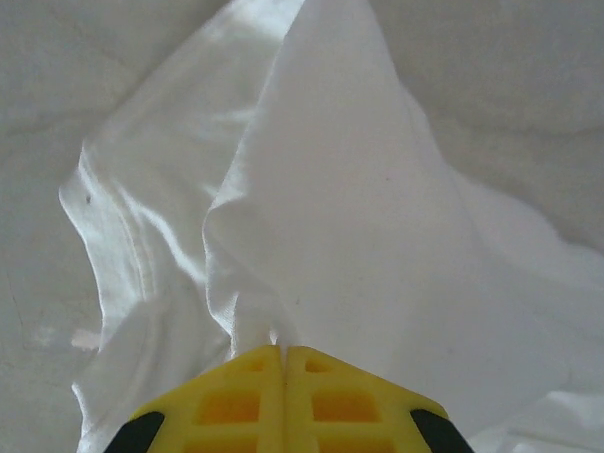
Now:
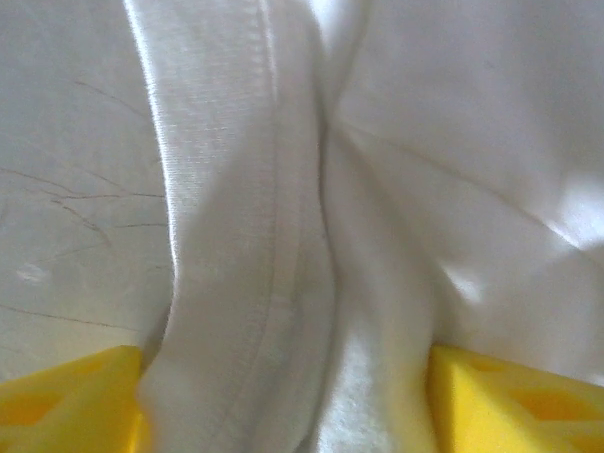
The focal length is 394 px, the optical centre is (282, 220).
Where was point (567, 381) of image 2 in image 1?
on the gripper
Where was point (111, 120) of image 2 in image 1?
[79, 266]
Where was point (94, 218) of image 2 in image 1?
[79, 306]
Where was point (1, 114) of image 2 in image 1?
[36, 272]
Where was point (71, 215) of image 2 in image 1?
[69, 306]
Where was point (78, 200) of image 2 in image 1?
[71, 299]
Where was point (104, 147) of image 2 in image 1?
[78, 277]
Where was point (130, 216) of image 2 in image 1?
[94, 302]
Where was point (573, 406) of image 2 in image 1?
on the gripper
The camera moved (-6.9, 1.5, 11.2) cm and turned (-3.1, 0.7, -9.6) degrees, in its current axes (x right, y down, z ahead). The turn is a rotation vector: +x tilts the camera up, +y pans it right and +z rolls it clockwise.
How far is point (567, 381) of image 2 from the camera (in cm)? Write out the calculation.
In image 1: it moves with the camera, so can't triangulate
Depth ≈ 7.2 cm
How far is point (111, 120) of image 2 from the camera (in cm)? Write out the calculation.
In image 1: (79, 266)
Lens distortion: small
Corrected for the turn = (79, 266) rotated by (3.1, -0.7, 9.6) degrees = (70, 210)
Disparity in y = 210 - 120 = 90 px
Pixels from centre = 210 - 220 = -10 px
Depth = (focal length · move down - pixels from centre · move ahead) / disparity = (394 · 1.5 - (-10) · 11.2) / 90 = (591 - (-112)) / 90 = 703 / 90 = 7.8 cm
